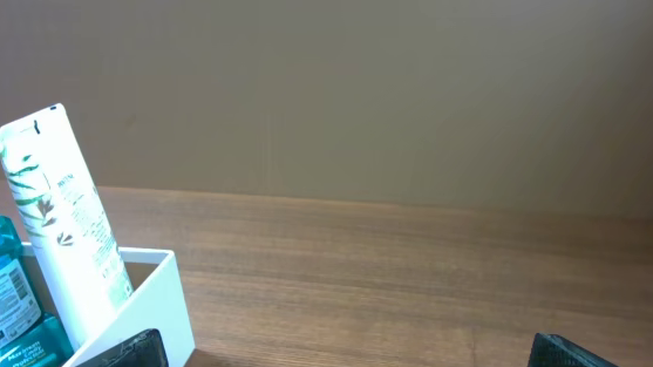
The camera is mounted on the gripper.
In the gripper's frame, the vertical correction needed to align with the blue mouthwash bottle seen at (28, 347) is 141 millimetres down.
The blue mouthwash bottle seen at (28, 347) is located 319 millimetres from the end effector's fingertips.
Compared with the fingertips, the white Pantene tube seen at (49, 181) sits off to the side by 179 millimetres to the left.
